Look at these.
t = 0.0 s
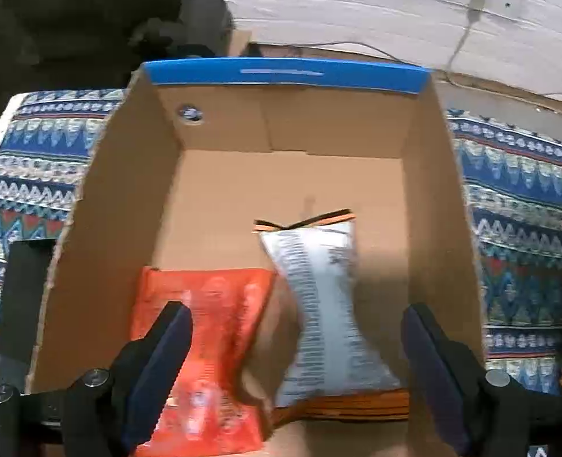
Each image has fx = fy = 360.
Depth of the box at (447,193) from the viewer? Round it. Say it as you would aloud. twenty centimetres
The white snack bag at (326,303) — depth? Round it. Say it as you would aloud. twenty centimetres
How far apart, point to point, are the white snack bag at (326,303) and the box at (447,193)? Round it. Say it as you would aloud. ten centimetres
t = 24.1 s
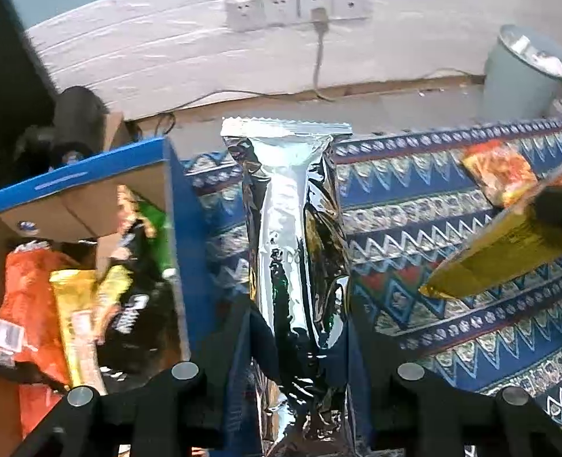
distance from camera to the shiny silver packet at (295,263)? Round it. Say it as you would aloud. eleven centimetres
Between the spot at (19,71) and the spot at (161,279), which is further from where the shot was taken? the spot at (19,71)
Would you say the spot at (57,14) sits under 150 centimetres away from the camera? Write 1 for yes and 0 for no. 1
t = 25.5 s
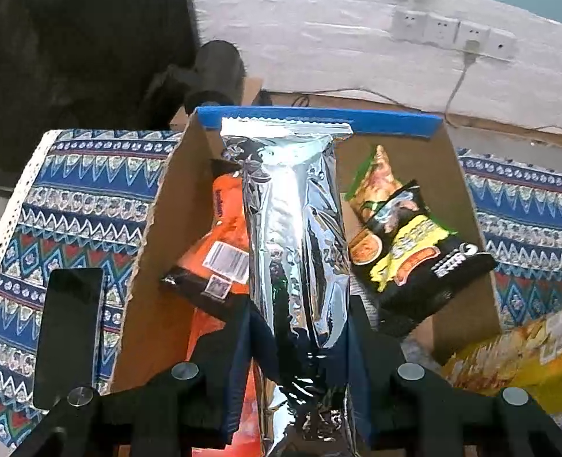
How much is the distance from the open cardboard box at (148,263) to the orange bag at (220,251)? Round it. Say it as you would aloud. five centimetres
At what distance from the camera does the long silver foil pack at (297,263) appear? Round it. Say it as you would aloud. eleven centimetres
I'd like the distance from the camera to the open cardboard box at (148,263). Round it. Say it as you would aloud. twenty-two centimetres
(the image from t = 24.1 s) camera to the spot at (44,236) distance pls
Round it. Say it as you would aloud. thirty-two centimetres
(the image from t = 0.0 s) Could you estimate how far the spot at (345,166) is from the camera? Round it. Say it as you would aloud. thirty-two centimetres
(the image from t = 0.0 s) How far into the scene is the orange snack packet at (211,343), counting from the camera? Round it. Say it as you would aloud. twenty-two centimetres
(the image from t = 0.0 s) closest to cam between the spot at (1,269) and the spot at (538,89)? the spot at (1,269)
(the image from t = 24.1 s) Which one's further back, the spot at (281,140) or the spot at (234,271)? the spot at (234,271)
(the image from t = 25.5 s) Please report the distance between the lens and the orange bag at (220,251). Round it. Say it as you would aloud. twenty-five centimetres
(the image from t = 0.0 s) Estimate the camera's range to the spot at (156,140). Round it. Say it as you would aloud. twenty-eight centimetres
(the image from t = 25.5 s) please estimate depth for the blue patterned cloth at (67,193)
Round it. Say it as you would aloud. thirty-seven centimetres
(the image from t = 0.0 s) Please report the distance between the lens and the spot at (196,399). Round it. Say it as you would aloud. twenty-one centimetres
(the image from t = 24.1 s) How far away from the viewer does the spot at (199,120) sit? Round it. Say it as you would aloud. ninety-four centimetres
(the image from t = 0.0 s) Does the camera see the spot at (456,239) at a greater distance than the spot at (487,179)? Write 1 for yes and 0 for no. 0
